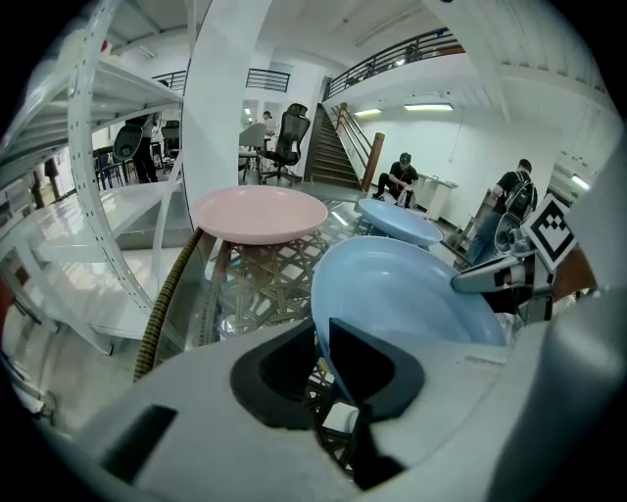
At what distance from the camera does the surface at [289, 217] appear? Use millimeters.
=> Around 299 mm
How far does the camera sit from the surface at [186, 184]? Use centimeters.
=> Around 48.2 cm
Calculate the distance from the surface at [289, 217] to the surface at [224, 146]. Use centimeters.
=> Around 54.8 cm
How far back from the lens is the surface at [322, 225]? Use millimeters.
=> Around 325 mm
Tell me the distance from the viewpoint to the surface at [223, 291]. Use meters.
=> Around 0.145 m
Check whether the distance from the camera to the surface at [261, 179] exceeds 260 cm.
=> No
